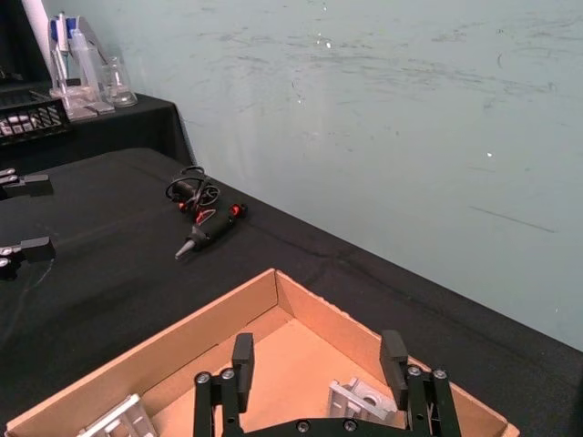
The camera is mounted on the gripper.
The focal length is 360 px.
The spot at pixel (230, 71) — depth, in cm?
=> 93.1 centimetres.
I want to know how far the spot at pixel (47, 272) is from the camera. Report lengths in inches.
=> I'd say 15.5 inches.
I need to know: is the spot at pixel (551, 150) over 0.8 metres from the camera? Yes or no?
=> no
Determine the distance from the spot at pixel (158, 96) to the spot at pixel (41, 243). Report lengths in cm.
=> Roughly 118.1 centimetres in a straight line.
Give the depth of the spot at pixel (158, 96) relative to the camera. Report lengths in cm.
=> The spot at pixel (158, 96) sits about 131.3 centimetres away.
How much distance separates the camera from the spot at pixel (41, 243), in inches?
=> About 10.6 inches from the camera.
